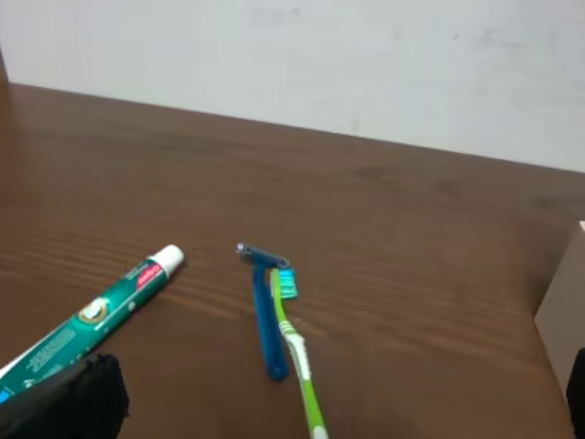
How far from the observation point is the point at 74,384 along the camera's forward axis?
0.273ft

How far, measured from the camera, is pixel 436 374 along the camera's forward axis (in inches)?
11.82

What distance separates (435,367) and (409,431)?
0.175ft

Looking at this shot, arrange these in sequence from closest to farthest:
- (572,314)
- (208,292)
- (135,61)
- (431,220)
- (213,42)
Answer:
1. (572,314)
2. (208,292)
3. (431,220)
4. (213,42)
5. (135,61)

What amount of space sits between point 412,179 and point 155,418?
365mm

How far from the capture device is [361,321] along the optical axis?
33.9 centimetres

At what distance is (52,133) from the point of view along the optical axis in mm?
569

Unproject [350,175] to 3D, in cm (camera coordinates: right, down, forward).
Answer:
(6.6, -5.0, 52.5)

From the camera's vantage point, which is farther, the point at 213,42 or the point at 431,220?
the point at 213,42

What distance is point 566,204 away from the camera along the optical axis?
496mm

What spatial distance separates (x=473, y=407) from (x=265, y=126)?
44.4 centimetres

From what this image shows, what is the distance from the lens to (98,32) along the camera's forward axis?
619mm

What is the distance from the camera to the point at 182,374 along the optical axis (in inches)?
11.64

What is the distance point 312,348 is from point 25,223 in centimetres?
27.5

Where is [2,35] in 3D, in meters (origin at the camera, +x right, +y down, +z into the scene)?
(-0.387, -0.247, 0.656)

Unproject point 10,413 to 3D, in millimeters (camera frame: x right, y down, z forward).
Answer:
(-40, 28, 72)

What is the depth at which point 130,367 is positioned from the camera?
29.9 centimetres

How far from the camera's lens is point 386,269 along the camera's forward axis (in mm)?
390

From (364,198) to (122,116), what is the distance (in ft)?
1.124

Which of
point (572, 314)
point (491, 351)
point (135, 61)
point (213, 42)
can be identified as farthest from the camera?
point (135, 61)

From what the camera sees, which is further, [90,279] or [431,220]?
[431,220]

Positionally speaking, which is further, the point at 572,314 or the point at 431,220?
the point at 431,220

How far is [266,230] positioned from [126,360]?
16.7 cm
